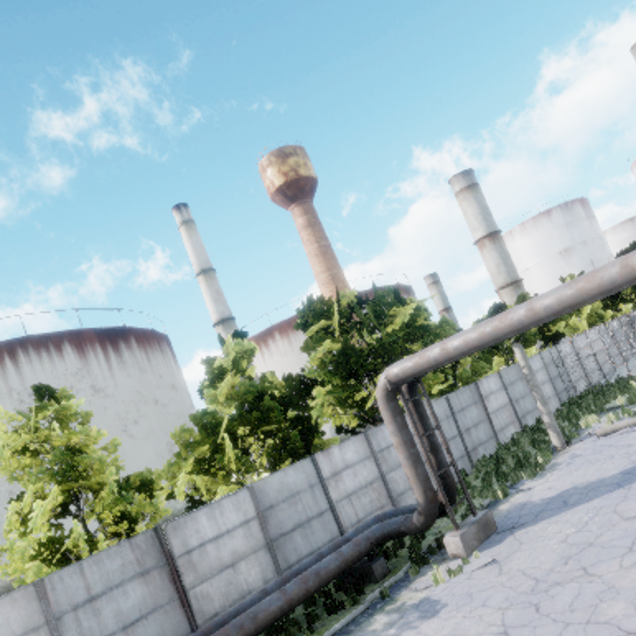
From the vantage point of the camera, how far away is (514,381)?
95.1 ft

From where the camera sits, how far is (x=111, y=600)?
41.1 feet

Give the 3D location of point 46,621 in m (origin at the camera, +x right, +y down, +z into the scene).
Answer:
(-5.95, 6.79, 11.62)

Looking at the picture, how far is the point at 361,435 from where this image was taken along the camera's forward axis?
19829 mm

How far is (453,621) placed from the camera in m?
9.68

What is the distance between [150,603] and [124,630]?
31.5 inches

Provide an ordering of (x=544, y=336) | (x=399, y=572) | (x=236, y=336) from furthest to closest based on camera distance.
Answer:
1. (x=544, y=336)
2. (x=236, y=336)
3. (x=399, y=572)

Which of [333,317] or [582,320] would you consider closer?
[333,317]

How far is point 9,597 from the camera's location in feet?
37.5

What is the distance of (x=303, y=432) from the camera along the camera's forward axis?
18.7 m

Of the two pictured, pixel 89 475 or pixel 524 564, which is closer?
pixel 524 564

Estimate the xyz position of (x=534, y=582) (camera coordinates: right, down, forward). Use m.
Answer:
(4.40, 5.39, 9.88)

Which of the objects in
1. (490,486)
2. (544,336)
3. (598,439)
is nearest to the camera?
(490,486)

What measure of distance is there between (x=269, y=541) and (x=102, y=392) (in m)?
68.3

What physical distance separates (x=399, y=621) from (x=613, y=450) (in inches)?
424

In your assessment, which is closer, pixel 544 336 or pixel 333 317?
pixel 333 317

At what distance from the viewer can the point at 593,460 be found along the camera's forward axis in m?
16.9

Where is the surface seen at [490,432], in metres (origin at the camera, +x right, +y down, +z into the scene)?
(8.67, 5.85, 25.31)

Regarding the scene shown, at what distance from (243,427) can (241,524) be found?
638 centimetres

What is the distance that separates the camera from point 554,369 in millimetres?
32817

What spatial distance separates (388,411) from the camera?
46.4 feet

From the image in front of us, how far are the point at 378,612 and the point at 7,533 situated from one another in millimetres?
10349

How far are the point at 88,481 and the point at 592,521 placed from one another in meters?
13.1
